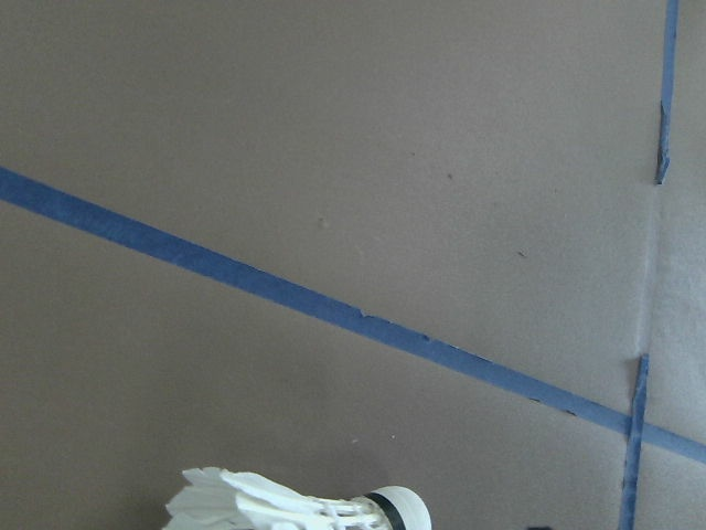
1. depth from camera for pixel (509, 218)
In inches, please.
10.6 inches
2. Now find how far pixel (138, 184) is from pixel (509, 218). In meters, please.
0.178 meters
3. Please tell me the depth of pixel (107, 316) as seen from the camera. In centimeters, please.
17.6 centimeters
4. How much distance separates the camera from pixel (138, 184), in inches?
7.4 inches
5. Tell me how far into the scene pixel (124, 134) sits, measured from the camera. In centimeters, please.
19.0 centimeters
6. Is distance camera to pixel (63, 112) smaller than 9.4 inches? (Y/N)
Y
